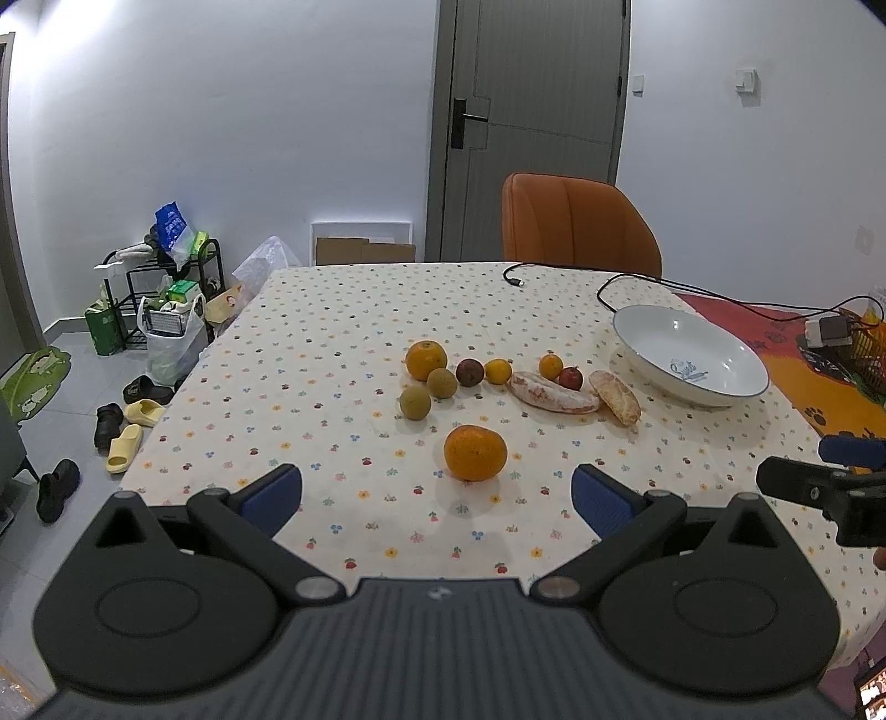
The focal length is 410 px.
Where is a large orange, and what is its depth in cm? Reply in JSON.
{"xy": [475, 453], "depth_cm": 27.4}
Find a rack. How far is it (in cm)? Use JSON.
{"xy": [210, 251], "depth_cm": 166.9}
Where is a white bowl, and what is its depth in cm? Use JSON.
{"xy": [684, 353], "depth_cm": 46.4}
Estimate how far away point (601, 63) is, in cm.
141.7
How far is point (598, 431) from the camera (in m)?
0.34
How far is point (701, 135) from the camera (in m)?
1.07
